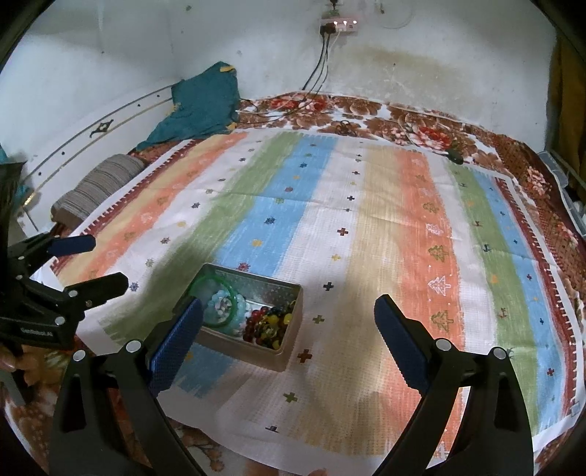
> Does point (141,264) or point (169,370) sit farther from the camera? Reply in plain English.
Comparing point (169,370) and point (141,264), the more distant object is point (141,264).
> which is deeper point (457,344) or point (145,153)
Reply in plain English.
Measured from the camera, the farther of point (457,344) and point (145,153) is point (145,153).
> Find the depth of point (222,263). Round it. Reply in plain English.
The camera is separated from point (222,263) by 37 cm.
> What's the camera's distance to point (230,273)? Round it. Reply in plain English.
Point (230,273) sits 29 cm from the camera.
